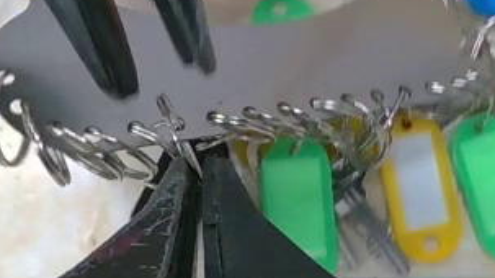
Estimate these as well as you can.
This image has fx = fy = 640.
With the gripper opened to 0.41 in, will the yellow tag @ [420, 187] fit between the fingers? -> No.
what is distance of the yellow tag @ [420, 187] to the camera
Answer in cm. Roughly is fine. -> Close to 21 cm.
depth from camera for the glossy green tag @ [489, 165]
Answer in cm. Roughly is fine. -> That's 21 cm.
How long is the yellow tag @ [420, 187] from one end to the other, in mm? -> Around 46 mm long.
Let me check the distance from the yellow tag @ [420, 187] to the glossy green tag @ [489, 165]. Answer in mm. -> 23 mm or so.
